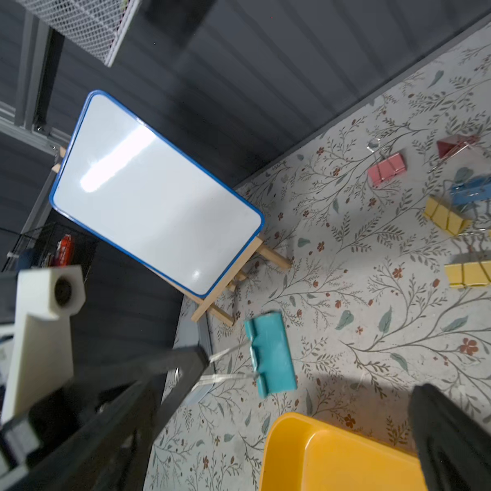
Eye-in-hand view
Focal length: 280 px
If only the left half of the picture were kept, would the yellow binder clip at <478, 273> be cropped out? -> yes
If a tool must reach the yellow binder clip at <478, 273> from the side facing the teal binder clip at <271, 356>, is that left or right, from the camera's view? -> left
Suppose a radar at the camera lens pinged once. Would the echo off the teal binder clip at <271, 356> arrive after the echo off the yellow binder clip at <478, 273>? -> no
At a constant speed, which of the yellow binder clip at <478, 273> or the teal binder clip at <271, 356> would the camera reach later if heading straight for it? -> the yellow binder clip
